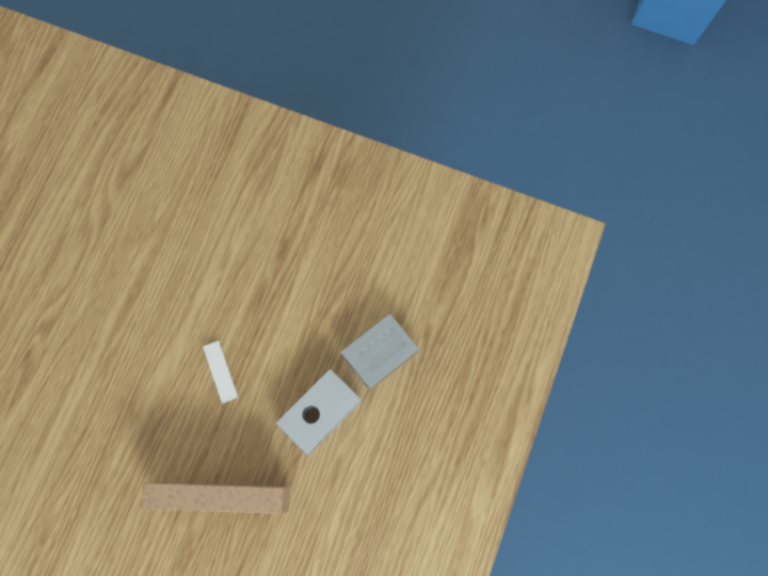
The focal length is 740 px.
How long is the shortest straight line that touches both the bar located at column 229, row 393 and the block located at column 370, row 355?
approximately 13.4 cm

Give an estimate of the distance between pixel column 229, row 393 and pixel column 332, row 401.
approximately 13.0 cm

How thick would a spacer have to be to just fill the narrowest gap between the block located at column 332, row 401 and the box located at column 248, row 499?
approximately 4.1 cm

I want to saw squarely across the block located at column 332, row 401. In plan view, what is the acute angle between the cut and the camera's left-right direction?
approximately 43 degrees

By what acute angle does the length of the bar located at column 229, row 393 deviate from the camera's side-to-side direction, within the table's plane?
approximately 68 degrees

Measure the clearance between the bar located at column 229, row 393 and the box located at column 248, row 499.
approximately 9.4 cm

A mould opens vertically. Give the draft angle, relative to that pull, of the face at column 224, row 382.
approximately 89 degrees

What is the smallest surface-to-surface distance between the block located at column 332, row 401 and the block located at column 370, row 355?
approximately 1.6 cm

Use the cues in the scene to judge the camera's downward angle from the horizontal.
approximately 76 degrees

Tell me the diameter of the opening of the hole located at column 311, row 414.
approximately 2.1 cm

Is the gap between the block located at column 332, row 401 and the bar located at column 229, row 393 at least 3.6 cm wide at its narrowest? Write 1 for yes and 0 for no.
1

